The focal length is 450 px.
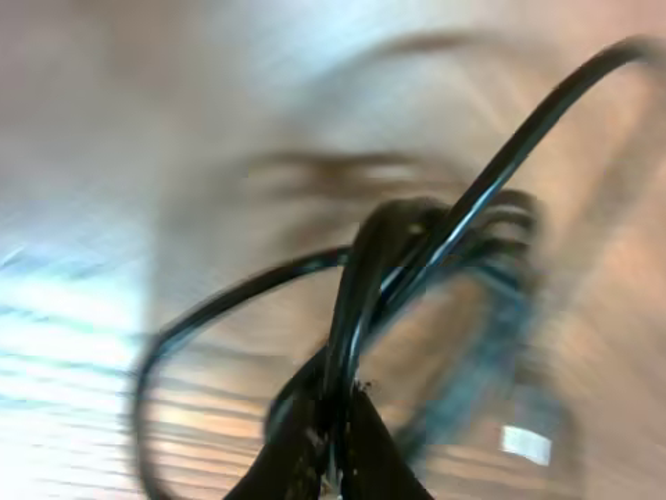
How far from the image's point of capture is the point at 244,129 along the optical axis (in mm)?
132

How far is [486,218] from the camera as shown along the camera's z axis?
168 millimetres

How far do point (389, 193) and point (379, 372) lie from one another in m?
0.08

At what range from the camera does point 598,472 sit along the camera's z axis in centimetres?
27.6

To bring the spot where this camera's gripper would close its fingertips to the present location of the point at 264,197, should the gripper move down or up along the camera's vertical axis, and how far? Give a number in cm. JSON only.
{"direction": "up", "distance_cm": 5.0}

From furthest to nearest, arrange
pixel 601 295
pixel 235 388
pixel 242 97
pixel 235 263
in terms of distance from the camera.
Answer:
pixel 601 295, pixel 235 388, pixel 235 263, pixel 242 97

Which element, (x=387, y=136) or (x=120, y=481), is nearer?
(x=387, y=136)

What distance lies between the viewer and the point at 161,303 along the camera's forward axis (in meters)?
0.15

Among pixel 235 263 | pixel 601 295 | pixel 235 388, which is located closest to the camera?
pixel 235 263

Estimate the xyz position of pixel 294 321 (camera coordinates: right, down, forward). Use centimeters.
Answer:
(-1.4, 2.6, 16.5)

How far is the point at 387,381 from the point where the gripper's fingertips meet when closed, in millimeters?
100

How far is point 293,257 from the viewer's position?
0.15 meters

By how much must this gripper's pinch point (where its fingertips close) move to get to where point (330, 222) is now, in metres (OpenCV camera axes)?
(-0.001, -0.043, 0.058)

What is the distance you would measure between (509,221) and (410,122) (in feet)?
0.20

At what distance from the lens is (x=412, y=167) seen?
0.502 feet

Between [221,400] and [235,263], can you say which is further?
[221,400]

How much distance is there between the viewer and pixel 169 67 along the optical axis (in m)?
0.12

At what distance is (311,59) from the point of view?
12.9cm

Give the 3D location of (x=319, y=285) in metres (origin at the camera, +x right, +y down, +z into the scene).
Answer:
(-0.005, 0.013, 0.162)

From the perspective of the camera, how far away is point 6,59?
0.11m

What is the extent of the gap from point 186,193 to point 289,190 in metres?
0.03

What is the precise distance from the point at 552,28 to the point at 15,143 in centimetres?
16.4

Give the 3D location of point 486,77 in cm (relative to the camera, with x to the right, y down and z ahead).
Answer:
(5.0, -5.7, 14.7)

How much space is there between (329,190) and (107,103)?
68 mm

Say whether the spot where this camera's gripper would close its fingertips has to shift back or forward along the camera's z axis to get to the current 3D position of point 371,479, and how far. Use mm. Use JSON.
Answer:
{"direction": "back", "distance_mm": 36}

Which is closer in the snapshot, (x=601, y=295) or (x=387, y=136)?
(x=387, y=136)

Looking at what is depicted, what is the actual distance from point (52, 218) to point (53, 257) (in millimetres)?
12
